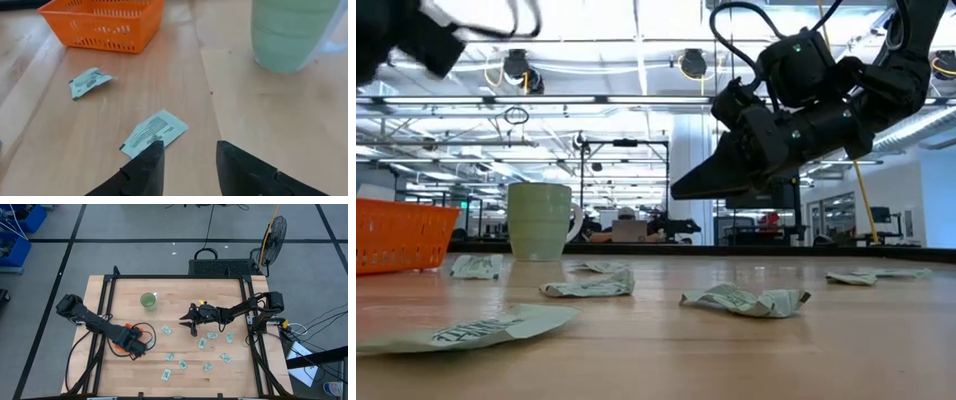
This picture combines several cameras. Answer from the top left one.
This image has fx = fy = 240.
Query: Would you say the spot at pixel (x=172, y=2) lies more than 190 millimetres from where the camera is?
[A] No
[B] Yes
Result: B
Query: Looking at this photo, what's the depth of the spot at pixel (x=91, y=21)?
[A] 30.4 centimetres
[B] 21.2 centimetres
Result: A
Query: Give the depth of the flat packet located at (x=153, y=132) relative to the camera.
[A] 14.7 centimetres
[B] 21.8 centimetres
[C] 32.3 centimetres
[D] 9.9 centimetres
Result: B
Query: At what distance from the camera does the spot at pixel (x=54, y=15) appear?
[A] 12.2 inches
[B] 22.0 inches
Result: A
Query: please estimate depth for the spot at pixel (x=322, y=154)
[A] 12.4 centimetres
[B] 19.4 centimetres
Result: B
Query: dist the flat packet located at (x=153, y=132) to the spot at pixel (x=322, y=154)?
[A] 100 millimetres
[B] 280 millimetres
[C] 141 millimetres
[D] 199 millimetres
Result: C
